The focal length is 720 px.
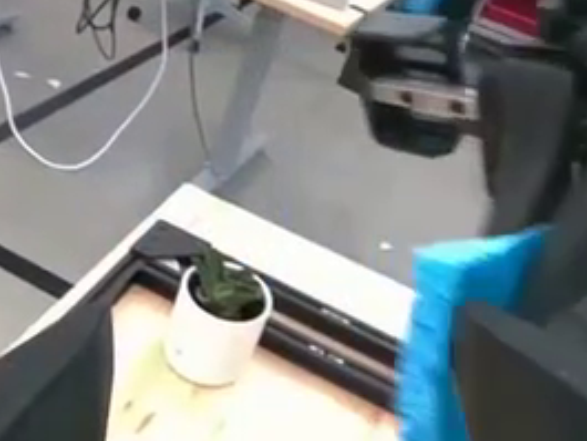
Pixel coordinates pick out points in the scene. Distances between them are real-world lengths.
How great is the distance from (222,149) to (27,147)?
2.126 feet

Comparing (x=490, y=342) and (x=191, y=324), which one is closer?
(x=490, y=342)

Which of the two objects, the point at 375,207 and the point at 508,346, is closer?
the point at 508,346

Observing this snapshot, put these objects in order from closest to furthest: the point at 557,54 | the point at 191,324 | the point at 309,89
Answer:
the point at 557,54 < the point at 191,324 < the point at 309,89

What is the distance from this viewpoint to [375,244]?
2474 millimetres

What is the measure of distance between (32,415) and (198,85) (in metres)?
3.072

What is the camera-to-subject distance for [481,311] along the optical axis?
104 mm

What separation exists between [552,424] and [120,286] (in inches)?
23.02

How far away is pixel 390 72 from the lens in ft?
0.888

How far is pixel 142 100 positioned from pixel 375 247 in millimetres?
1090

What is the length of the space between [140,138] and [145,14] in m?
1.145

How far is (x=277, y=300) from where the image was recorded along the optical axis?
0.680m

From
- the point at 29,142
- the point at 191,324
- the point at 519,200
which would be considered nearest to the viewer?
the point at 519,200

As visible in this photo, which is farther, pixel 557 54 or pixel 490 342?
pixel 557 54

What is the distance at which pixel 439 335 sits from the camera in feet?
0.535

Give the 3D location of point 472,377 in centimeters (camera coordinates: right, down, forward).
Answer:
(2.4, 2.2, 10.2)

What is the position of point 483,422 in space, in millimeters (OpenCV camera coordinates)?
(25, 27, 99)

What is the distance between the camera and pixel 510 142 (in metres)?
0.218

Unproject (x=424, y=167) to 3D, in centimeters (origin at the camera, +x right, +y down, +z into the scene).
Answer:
(53.7, -22.3, 308.0)

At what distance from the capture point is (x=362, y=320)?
2.275 feet

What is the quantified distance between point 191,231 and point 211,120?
85.02 inches

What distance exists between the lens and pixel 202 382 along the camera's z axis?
1.920ft

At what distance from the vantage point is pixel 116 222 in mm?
2121
